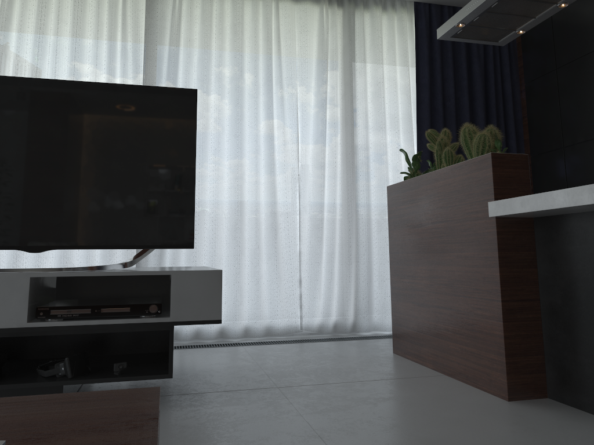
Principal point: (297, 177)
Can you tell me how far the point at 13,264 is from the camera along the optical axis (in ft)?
10.4

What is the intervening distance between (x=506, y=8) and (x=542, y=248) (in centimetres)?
130

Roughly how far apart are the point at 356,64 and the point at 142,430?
363cm

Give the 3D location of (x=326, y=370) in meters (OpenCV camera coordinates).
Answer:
(0.15, 0.95, 2.50)

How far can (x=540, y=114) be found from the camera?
3.99 metres

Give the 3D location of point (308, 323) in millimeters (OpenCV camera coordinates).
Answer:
(79, 1024, 3570)

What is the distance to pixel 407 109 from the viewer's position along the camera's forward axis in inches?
157

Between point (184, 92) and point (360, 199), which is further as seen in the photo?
point (360, 199)

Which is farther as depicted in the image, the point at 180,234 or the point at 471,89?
the point at 471,89

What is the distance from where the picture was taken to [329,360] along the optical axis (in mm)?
2736

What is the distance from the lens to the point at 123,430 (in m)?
0.63

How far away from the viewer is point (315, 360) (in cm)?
276

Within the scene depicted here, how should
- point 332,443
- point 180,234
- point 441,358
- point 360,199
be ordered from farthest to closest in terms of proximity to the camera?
1. point 360,199
2. point 441,358
3. point 180,234
4. point 332,443

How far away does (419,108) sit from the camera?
398 centimetres

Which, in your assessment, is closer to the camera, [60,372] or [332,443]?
[332,443]

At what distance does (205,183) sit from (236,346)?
110cm

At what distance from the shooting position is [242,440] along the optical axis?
1.56m

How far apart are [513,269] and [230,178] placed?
2097 millimetres

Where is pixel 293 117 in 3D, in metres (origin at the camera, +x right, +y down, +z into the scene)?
(-0.02, -0.43, 3.76)

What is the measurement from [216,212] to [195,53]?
1.17m

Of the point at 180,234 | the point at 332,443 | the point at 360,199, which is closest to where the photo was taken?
the point at 332,443

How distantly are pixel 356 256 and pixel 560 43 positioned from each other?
2.19 m

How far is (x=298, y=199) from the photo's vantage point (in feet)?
12.1
